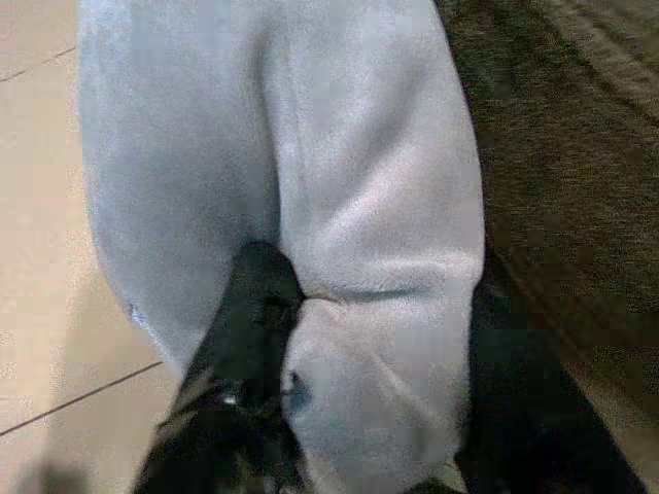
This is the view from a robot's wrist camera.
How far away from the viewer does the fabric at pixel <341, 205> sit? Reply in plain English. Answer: I'd estimate 74 millimeters.
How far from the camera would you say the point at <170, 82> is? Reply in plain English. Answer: The depth is 82 millimeters.
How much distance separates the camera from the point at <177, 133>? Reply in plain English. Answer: I'd say 84 millimeters.
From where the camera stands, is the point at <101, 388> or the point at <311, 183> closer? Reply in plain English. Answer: The point at <311, 183>, it seems.
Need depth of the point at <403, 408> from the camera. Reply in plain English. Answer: Depth: 60 millimeters.
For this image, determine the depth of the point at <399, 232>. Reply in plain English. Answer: 70 millimeters from the camera.
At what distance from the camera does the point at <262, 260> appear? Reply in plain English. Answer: Around 80 millimeters.
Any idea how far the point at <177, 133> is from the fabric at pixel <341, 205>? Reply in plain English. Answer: Roughly 38 millimeters in a straight line.
